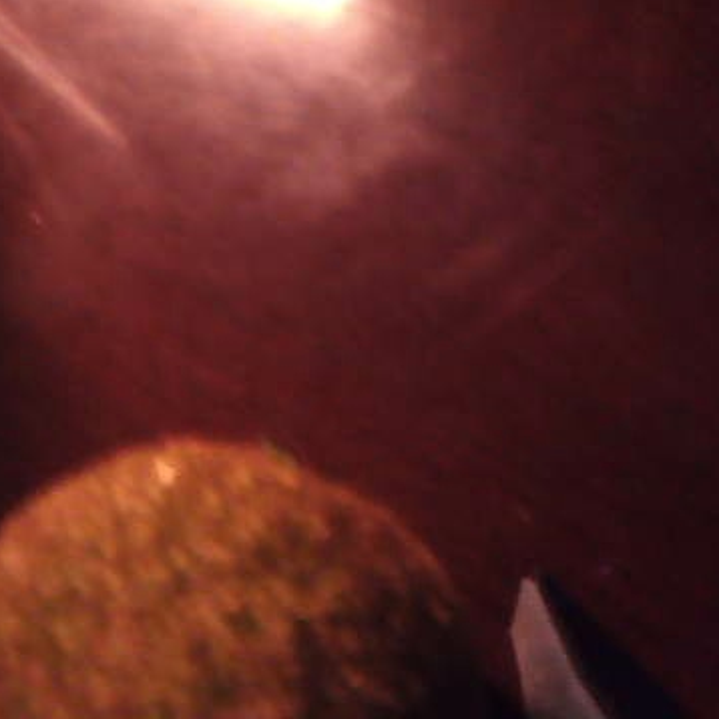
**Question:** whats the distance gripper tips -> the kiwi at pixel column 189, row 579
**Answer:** 2.5 centimetres.

